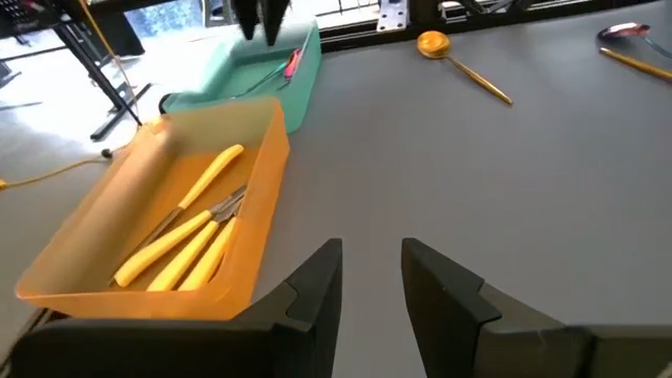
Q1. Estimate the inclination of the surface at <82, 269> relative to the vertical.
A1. 8 deg

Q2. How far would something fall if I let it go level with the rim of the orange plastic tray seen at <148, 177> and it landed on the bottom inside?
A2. 65 mm

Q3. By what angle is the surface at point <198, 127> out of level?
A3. 84 deg

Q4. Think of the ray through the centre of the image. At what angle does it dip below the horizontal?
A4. 45 deg

